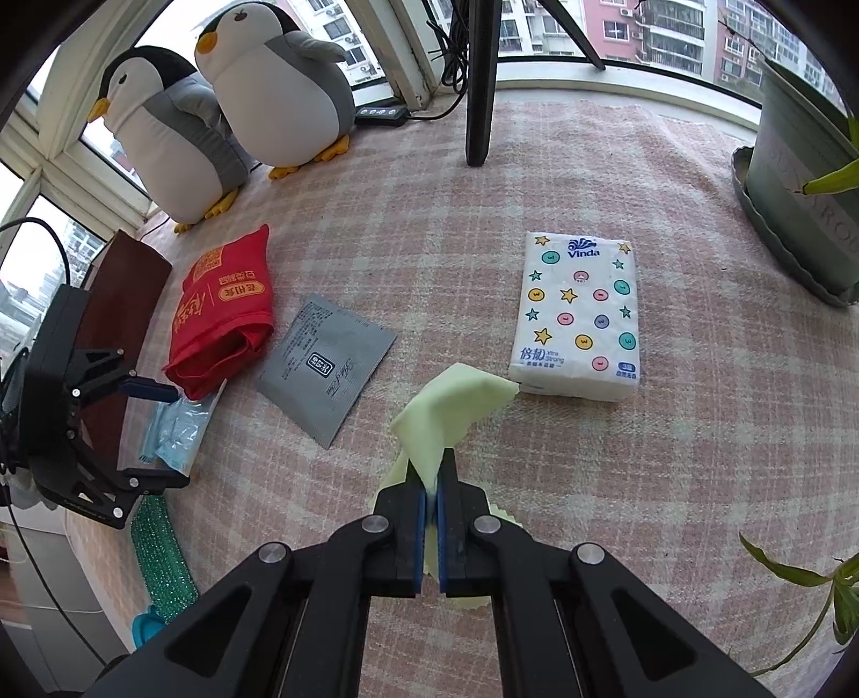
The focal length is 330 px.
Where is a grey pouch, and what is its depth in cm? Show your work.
Location: (320, 366)
Edge pixels: (289, 417), (353, 312)
Size in pixels = √((353 - 289)² + (417 - 312)²) = 123 px
Actual size ≈ 7.4 cm
Depth = focal length × actual size / size in pixels = 330 × 7.4 / 123 = 19.9 cm
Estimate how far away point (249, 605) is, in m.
0.046
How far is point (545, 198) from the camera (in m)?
0.180
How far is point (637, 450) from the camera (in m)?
0.126
